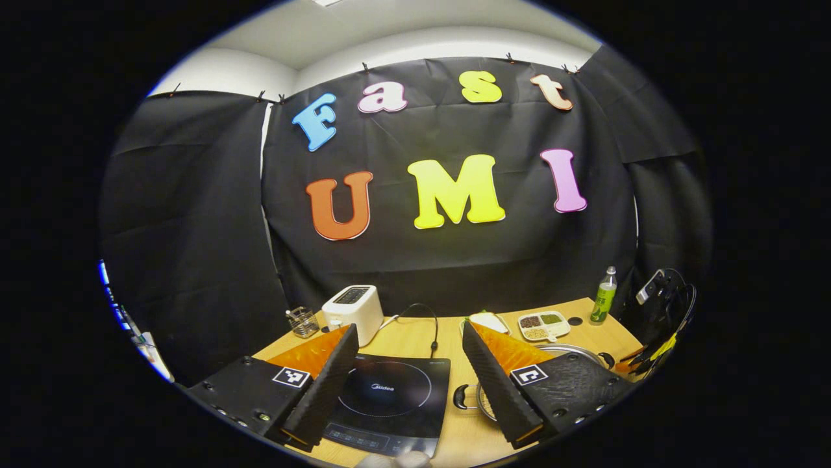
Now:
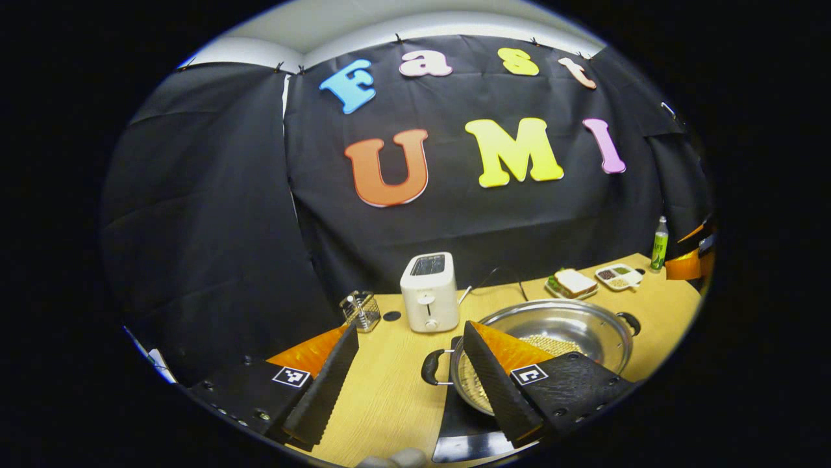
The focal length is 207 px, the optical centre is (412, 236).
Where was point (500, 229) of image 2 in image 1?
[431, 267]
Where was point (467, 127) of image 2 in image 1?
[410, 169]
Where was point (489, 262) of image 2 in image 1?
[419, 296]
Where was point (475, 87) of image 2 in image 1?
[426, 122]
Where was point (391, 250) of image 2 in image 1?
[339, 277]
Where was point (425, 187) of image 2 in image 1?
[367, 226]
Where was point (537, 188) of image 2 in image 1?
[476, 229]
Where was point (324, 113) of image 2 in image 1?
[294, 148]
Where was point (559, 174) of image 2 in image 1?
[500, 216]
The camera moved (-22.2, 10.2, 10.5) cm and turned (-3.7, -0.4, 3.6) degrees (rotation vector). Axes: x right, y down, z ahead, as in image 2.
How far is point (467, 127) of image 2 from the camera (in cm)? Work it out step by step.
Match in image 1: (410, 169)
Lens distortion: too large to triangulate
Depth ~ 63.5 cm
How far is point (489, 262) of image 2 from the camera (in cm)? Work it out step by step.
Match in image 1: (419, 296)
Lens distortion: too large to triangulate
Depth ~ 69.5 cm
